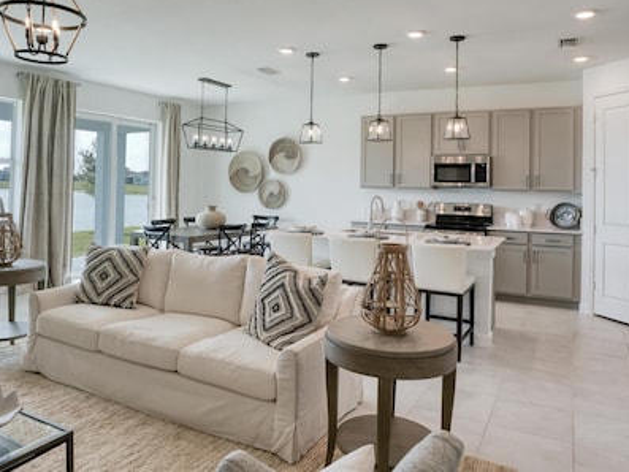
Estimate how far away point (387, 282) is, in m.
2.225
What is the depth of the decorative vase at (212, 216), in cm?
603.5
